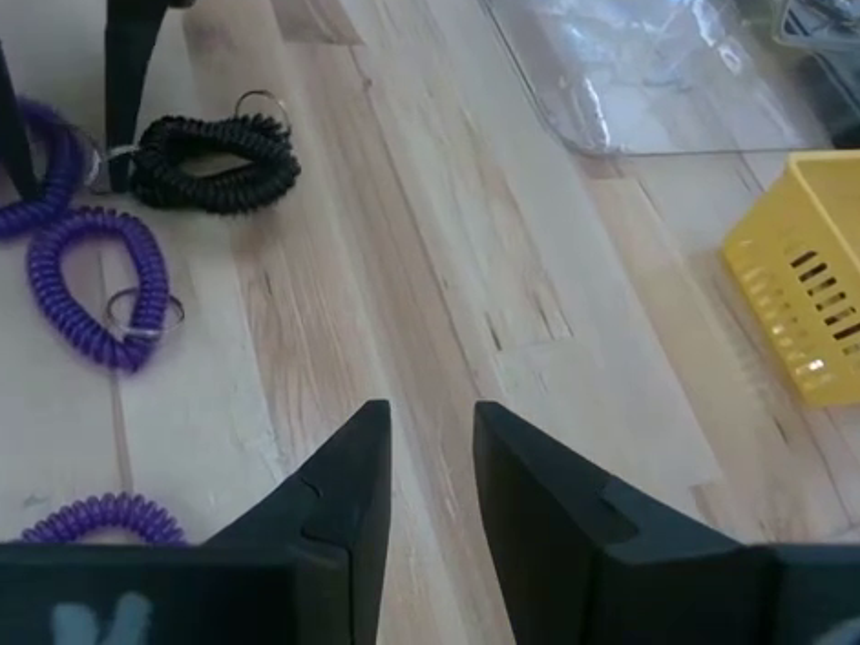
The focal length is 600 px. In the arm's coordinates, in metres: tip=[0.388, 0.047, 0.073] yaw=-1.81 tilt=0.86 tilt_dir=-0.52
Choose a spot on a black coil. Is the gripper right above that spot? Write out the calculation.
Black coil: pixel (234, 190)
Where the gripper would land: (323, 498)
Error right in the image ≈ -0.039 m
Error up in the image ≈ 0.104 m
Image right, in the arm's axes = (cos(yaw), sin(yaw)) = (cos(-1.81), sin(-1.81)) = (-0.237, -0.972)
Image up, in the arm's axes = (-sin(yaw), cos(yaw)) = (0.972, -0.237)
Move = error right · image right + error up · image up = -0.039 · (-0.237, -0.972) + 0.104 · (0.972, -0.237) = (0.110, 0.013) m
Target = tip + move = (0.388, 0.047) + (0.110, 0.013) = (0.498, 0.060) m
Length of the move = √(0.110² + 0.013²) = 0.111 m
Lined up (within 0.02 m)? 0.111 ≥ 0.02, so no
